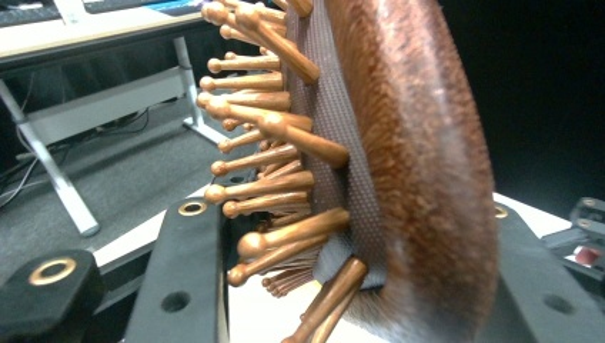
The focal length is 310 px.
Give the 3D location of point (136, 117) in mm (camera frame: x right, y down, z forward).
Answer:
(-1113, -360, 2063)

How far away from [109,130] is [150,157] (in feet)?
1.591

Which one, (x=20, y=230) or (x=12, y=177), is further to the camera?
(x=12, y=177)

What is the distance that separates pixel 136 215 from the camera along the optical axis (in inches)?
53.99

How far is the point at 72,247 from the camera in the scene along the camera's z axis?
1.235 m

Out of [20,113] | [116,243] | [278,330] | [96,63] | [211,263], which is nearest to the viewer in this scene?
[211,263]

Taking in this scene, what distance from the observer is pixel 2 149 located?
5.044 feet

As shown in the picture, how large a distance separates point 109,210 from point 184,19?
2.984 ft

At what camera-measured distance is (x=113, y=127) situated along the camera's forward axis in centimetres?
196.9

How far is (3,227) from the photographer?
1.323 m

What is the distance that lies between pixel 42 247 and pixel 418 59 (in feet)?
5.346

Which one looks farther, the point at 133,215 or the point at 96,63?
the point at 96,63

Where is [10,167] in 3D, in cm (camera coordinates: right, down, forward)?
(-150.2, -2.0, 158.2)

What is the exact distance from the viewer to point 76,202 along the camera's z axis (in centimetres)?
135.6

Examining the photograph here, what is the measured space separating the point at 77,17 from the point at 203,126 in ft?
3.011

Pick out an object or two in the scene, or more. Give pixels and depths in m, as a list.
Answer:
- brush (420,143): 0.047 m

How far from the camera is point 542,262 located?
62 mm

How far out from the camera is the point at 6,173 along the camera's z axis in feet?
5.120
